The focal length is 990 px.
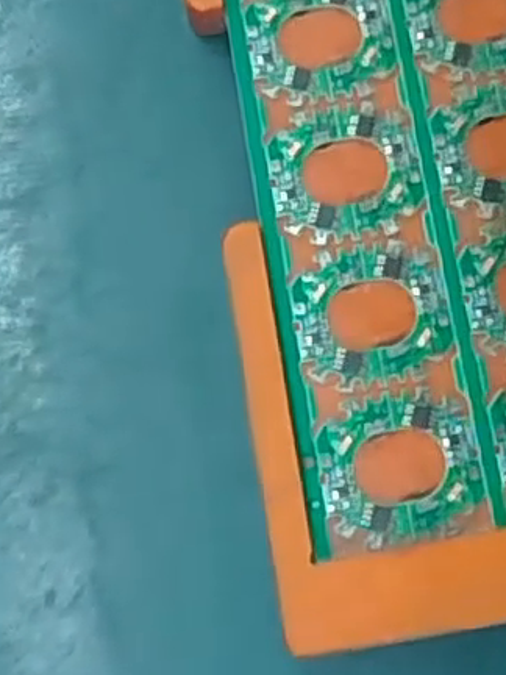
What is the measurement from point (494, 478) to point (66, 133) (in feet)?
0.43

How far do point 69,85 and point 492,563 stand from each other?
15.0 cm

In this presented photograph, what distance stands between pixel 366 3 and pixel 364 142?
35 millimetres

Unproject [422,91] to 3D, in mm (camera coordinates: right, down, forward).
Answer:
(41, -59, 232)

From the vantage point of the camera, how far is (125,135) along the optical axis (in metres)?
0.24

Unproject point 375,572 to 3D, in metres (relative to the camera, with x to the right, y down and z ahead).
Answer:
(0.026, 0.050, 0.217)

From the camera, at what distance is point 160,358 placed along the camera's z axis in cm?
23.8

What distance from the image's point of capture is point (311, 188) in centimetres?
23.4

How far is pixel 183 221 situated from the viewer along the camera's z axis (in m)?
0.24

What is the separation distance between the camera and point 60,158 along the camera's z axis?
0.796 feet

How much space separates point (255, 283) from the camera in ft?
0.74

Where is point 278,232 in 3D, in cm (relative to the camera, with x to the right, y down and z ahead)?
(0.6, -2.5, 22.9)

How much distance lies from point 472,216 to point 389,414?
0.05 m

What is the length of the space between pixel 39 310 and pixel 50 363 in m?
0.01

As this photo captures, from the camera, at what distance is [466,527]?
21.9cm

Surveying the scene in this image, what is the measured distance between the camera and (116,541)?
0.23 metres

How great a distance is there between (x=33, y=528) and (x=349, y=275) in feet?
0.30

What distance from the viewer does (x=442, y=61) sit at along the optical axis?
0.23 m
